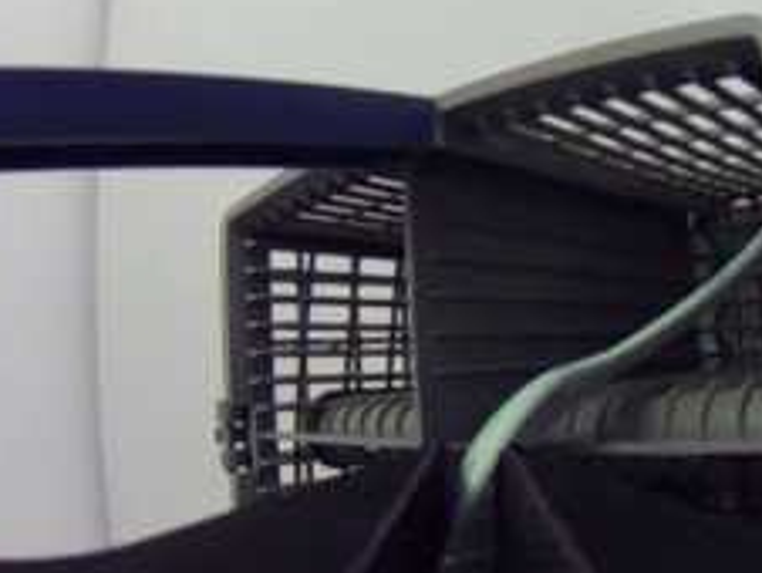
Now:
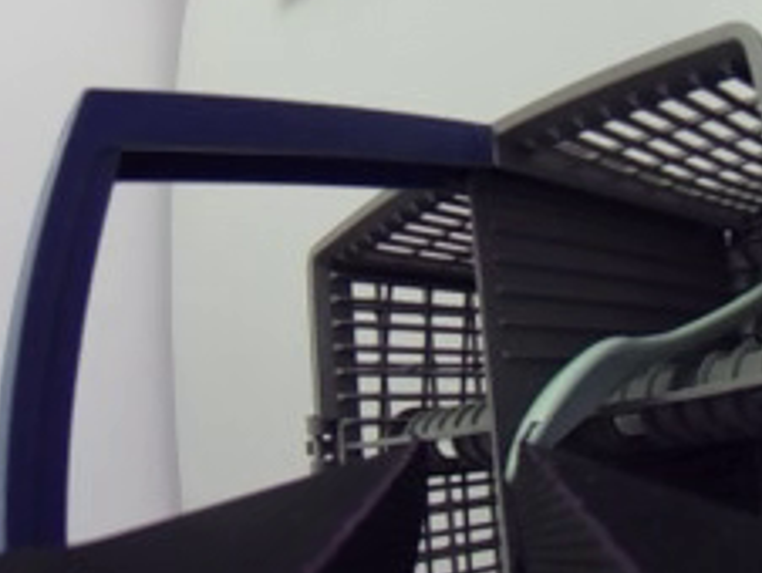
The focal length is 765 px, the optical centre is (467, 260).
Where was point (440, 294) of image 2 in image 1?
[368, 263]
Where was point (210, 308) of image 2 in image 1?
[143, 232]
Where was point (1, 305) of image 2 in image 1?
out of view
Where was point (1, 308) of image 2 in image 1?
out of view
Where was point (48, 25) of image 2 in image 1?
out of view
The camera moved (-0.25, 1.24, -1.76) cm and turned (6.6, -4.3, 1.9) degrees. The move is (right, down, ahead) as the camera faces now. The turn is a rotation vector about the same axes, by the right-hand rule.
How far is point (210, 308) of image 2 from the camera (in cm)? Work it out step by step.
In image 1: (143, 232)
Lens distortion: too large to triangulate
Depth ≈ 59.0 cm
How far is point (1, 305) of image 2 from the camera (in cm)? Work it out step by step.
In image 1: out of view, so can't triangulate
Depth ≈ 58.3 cm
